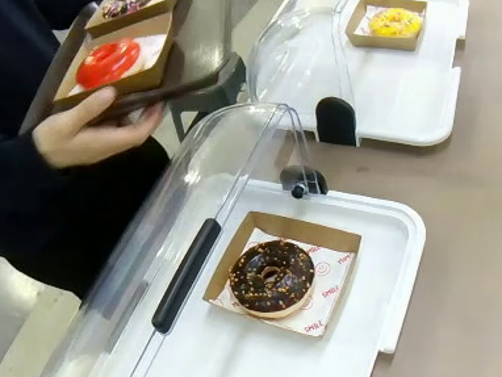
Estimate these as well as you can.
The span of the chocolate donut at pixel (x=271, y=279) from edge to edge is 9.2 centimetres.
